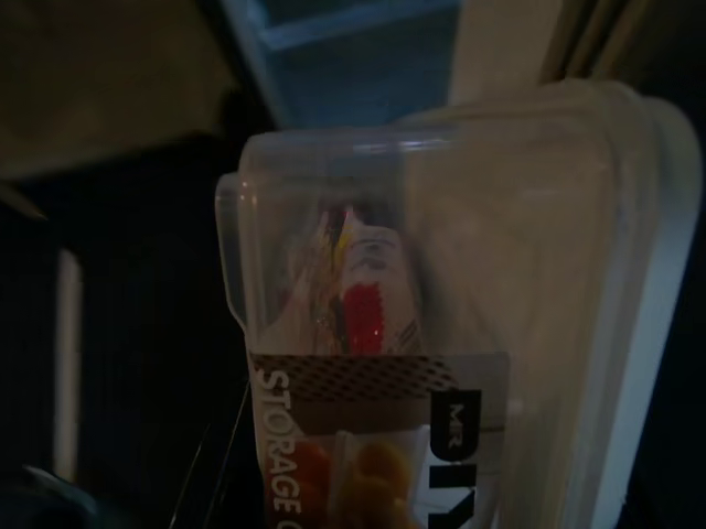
<question>Determine whether the spot at pixel (198, 117) is positioned at a distance of less than 19 in from the camera.
A. Yes
B. No</question>
<answer>B</answer>
<question>Nearer to camera: the spot at pixel (61, 425), or the spot at pixel (126, 132)?
A. the spot at pixel (61, 425)
B. the spot at pixel (126, 132)</question>
<answer>A</answer>
<question>Judging from the image, how far is the spot at pixel (62, 285) from the spot at pixel (126, 132)?
A. 6 in
B. 25 in
C. 12 in</question>
<answer>C</answer>
<question>Work out how far the spot at pixel (61, 425) is from the spot at pixel (83, 387).
A. 3 in
B. 6 in
C. 13 in</question>
<answer>A</answer>
<question>Tell me the distance from the viewpoint to the spot at pixel (86, 367).
A. 30 in
B. 11 in
C. 18 in</question>
<answer>A</answer>
<question>Range to the spot at pixel (83, 387)?
A. 53 in
B. 29 in</question>
<answer>B</answer>
